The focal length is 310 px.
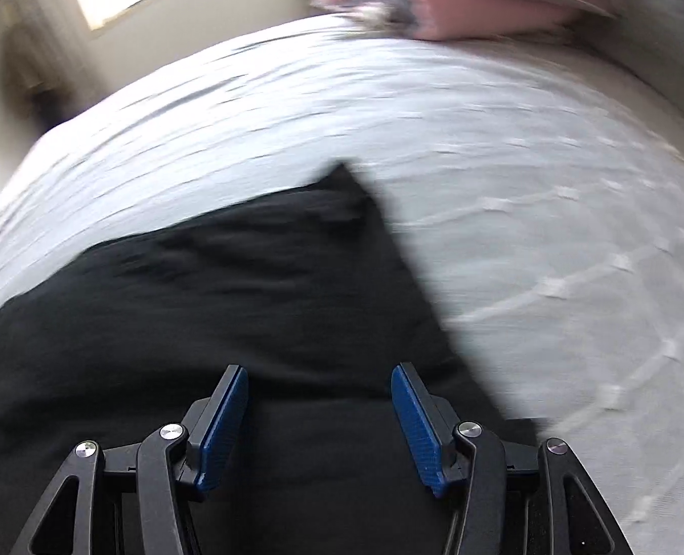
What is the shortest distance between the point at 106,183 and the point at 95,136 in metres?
0.34

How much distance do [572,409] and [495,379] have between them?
42mm

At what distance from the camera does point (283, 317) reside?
13.6 centimetres

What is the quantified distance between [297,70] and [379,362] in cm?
44.2

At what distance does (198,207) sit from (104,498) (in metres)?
0.21

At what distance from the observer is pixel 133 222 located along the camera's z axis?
0.23 m

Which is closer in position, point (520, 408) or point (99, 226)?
point (520, 408)

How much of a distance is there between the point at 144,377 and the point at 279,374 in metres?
0.07

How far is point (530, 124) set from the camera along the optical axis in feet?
0.75

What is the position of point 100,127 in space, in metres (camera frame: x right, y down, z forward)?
(-0.547, -0.359, 0.501)

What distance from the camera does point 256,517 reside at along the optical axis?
0.283 feet

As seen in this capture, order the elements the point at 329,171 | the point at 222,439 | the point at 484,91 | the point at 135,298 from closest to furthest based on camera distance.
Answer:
the point at 222,439 < the point at 135,298 < the point at 329,171 < the point at 484,91

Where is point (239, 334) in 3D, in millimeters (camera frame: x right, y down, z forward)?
(-45, 25, 131)

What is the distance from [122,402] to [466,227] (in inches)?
7.94

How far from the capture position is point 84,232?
23.9 centimetres

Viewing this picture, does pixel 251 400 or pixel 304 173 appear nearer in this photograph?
pixel 251 400

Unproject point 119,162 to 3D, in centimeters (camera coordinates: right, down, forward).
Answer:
(-29.7, -16.1, 32.4)

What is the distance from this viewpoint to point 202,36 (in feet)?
4.50

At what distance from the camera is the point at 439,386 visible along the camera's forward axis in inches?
4.52

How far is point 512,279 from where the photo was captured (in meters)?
0.14

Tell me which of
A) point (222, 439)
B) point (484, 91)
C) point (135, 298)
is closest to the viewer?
point (222, 439)

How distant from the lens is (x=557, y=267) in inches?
5.61

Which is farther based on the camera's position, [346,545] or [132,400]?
[132,400]
